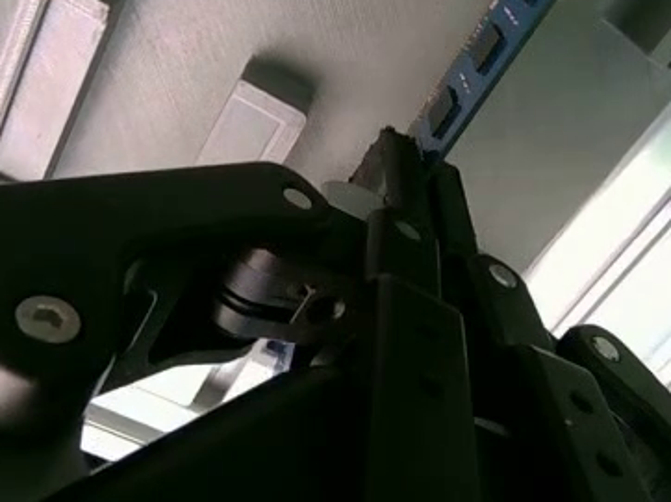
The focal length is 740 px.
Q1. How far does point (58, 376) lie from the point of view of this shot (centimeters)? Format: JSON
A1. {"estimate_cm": 6.8}

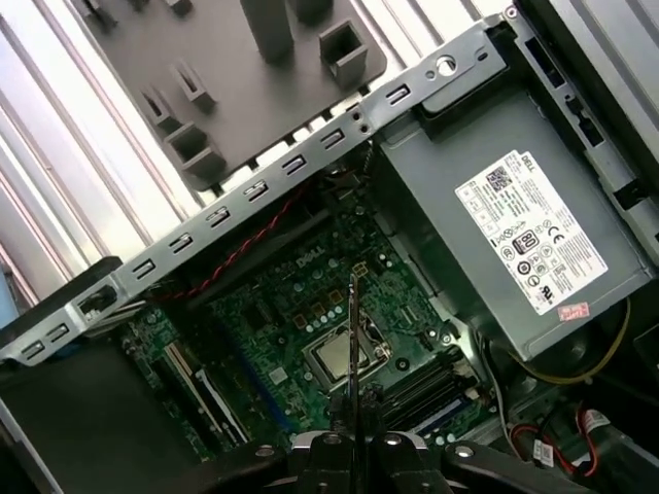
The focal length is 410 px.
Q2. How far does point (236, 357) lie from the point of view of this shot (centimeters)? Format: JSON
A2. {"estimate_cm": 33.8}

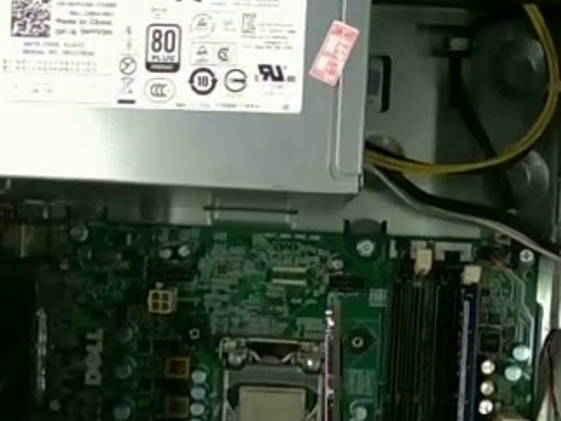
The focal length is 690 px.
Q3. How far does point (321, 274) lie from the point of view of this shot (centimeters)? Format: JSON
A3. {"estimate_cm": 31.2}

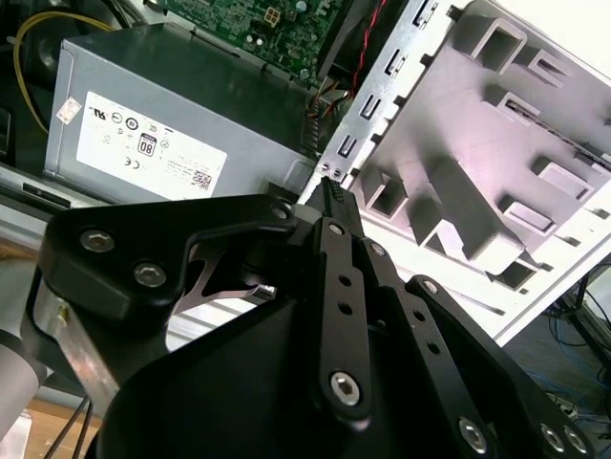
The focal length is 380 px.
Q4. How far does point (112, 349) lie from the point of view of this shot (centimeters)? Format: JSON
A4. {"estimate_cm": 6.9}

